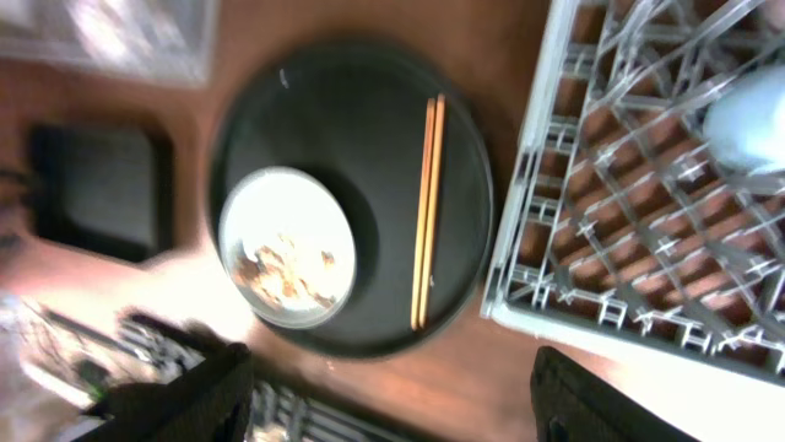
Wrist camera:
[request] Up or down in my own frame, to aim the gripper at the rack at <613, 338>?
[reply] Down.
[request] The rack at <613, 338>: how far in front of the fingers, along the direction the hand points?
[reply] 8.1 inches forward.
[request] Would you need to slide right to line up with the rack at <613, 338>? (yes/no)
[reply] yes
